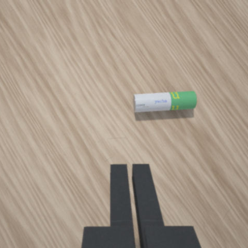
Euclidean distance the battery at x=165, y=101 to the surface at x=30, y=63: 17 centimetres.
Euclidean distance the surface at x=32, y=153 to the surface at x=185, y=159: 18 centimetres.
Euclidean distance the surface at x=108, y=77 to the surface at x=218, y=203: 20 centimetres.
